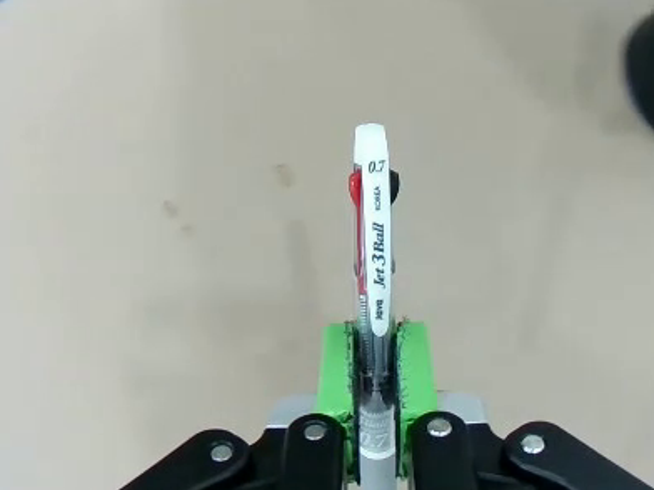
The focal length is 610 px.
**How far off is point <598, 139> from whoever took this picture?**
About 28.6 centimetres from the camera.

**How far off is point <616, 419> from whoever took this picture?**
About 27.6 centimetres from the camera.

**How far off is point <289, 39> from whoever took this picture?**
About 29.7 centimetres from the camera.

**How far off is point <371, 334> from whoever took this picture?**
About 14.0 centimetres from the camera.

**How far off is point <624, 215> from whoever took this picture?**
About 28.3 centimetres from the camera.

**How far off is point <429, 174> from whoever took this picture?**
About 28.9 centimetres from the camera.

